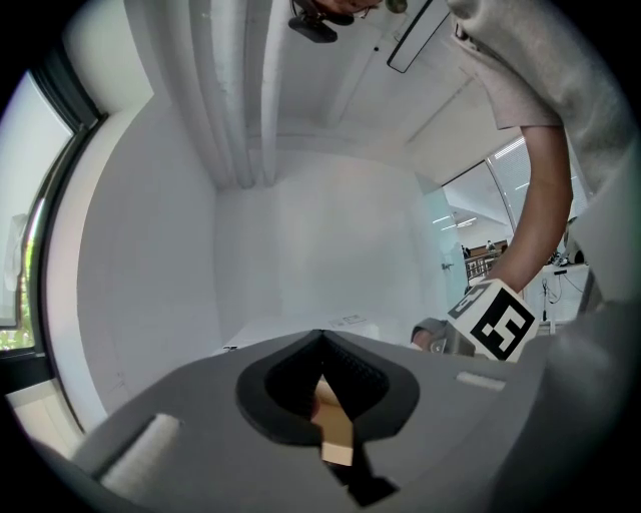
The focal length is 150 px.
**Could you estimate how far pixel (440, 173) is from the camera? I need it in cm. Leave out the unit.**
200.1

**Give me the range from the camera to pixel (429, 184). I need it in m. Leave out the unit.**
1.945

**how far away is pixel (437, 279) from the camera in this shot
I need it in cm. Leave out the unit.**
159.2

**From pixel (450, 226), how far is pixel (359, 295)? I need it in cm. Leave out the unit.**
190.4

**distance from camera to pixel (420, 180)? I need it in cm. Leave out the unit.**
190.1

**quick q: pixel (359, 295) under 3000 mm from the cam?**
yep

